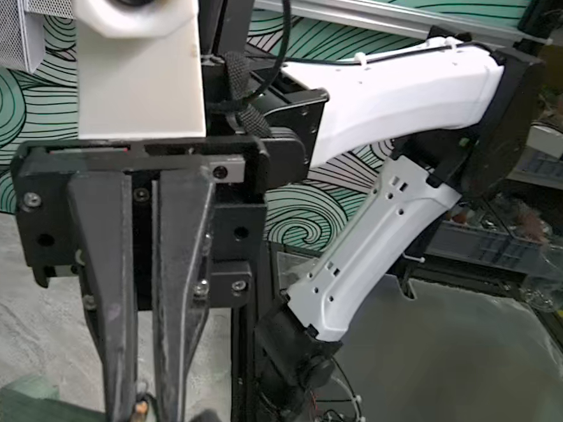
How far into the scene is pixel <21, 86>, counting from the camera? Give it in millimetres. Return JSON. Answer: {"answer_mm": 642}
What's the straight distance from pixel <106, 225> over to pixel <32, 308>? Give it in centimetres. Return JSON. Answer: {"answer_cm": 54.8}
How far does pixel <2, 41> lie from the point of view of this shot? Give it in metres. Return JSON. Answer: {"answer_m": 0.528}
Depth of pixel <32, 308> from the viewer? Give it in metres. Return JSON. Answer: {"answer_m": 0.567}
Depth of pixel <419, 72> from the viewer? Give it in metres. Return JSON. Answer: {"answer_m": 0.356}
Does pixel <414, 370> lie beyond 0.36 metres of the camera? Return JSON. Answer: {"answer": true}
